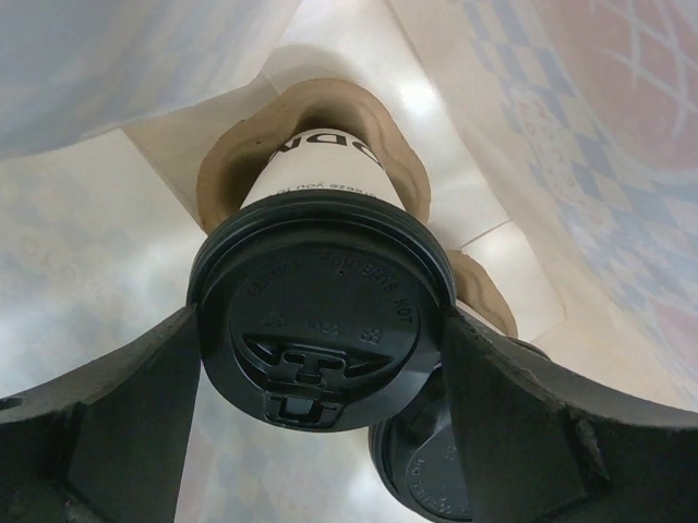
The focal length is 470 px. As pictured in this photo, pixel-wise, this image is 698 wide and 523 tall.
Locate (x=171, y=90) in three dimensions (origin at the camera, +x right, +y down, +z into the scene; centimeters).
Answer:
(-9.3, -9.0, 24.4)

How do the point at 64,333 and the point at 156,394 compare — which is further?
the point at 64,333

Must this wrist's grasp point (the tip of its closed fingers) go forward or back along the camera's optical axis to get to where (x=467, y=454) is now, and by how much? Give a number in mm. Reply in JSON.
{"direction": "back", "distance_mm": 29}

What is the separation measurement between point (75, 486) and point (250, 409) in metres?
0.090

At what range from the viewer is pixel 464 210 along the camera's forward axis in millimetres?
332

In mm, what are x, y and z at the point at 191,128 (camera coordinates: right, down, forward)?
(-85, -72, 251)

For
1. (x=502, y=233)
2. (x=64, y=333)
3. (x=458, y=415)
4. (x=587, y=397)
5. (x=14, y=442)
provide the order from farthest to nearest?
(x=502, y=233) → (x=64, y=333) → (x=458, y=415) → (x=587, y=397) → (x=14, y=442)

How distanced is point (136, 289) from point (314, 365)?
14.1 cm

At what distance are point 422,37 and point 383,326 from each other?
203mm

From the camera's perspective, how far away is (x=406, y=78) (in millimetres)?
291

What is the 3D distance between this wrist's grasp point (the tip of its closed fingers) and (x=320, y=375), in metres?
0.022

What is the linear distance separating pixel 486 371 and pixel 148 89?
219 mm

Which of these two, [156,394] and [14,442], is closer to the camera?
[14,442]

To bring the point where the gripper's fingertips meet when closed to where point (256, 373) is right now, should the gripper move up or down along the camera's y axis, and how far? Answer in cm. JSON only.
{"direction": "down", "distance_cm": 1.9}

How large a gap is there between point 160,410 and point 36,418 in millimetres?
46

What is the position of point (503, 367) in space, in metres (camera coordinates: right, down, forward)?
(0.031, 0.022, 0.097)

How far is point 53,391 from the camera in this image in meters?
0.079

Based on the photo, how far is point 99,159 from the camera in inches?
9.18

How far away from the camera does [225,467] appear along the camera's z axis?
281 mm

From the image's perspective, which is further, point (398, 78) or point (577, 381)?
point (398, 78)

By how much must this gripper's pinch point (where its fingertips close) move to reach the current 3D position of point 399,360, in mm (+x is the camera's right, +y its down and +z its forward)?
(25, 15, 4)

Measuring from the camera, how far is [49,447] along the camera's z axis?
2.46 inches

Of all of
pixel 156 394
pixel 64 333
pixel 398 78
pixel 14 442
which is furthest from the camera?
pixel 398 78

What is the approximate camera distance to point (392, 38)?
0.919 ft

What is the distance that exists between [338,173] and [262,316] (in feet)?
0.186

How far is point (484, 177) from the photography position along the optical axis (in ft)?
1.083

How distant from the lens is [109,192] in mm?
237
